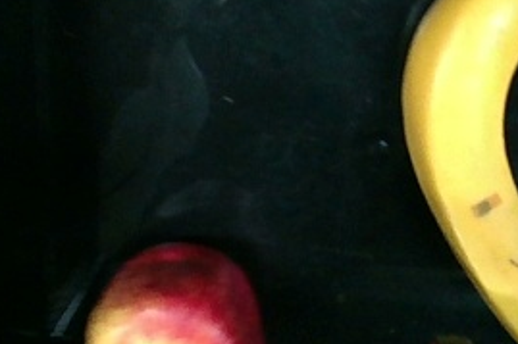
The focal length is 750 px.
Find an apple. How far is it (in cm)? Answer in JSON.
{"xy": [176, 339], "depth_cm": 28.0}
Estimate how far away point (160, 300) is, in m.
0.284
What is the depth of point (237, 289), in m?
0.305
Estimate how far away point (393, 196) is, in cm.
32.5
